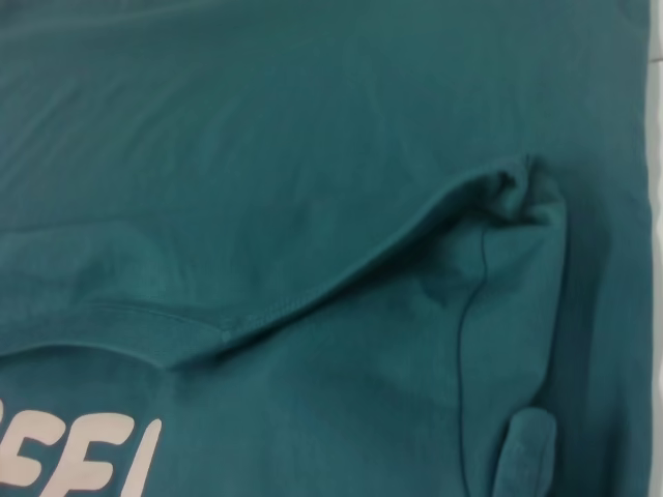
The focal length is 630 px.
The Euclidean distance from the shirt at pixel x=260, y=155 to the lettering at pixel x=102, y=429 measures 159 mm.
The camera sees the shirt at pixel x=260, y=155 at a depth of 346 mm.
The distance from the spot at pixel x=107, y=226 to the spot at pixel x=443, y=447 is 241 mm.
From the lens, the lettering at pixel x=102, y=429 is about 285 mm away.
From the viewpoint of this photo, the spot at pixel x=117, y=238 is 353 mm away.
